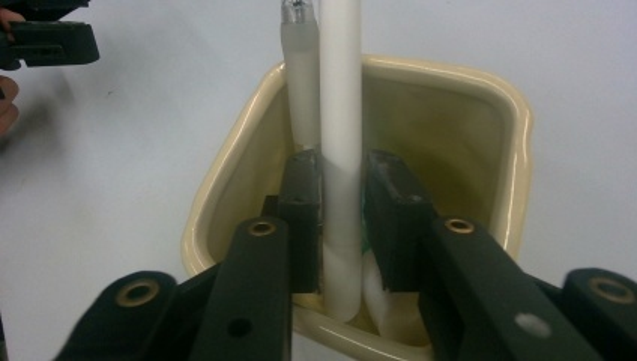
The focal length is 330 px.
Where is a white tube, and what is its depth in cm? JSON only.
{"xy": [341, 139], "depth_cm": 9.7}
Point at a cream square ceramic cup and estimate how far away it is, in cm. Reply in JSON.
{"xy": [448, 116], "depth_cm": 10.5}
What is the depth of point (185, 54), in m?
0.28
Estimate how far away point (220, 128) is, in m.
0.24
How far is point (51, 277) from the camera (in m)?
0.22
